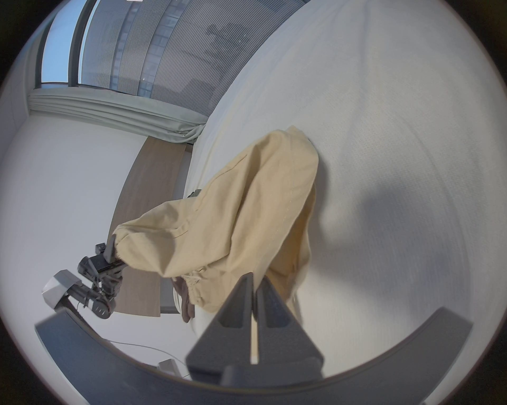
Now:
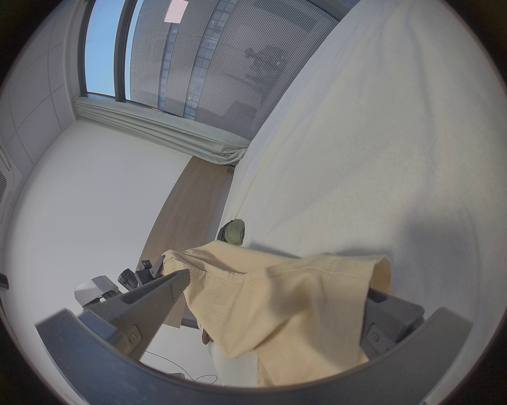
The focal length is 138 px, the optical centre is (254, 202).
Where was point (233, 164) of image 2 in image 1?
[191, 142]
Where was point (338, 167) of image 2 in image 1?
[285, 114]
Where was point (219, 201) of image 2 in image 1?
[179, 180]
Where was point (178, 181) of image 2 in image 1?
[134, 163]
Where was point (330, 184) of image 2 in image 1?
[278, 128]
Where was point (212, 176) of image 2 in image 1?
[170, 156]
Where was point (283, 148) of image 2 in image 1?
[239, 113]
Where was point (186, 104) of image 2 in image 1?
[139, 85]
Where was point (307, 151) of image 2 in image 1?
[259, 110]
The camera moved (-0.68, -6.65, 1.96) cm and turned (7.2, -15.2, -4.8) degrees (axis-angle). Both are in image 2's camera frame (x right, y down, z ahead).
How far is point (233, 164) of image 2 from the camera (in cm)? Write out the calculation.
In image 1: (191, 142)
Lens distortion: too large to triangulate
Estimated depth: about 136.2 cm
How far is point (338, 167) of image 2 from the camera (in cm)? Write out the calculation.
In image 1: (285, 114)
Lens distortion: too large to triangulate
Estimated depth: about 18.8 cm
